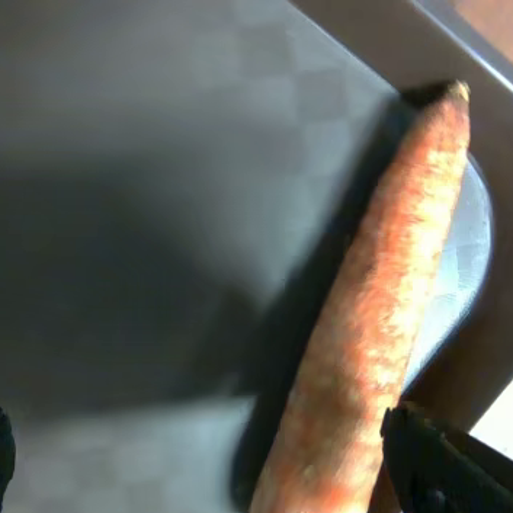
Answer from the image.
1. fingers -> the large dark brown serving tray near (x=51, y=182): lateral, vertical, depth (cm)? Roughly is fine.
left by 3 cm; up by 4 cm; forward by 4 cm
2. fingers -> the carrot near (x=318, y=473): lateral, vertical, depth (cm)? Roughly is fine.
right by 3 cm; down by 2 cm; forward by 0 cm
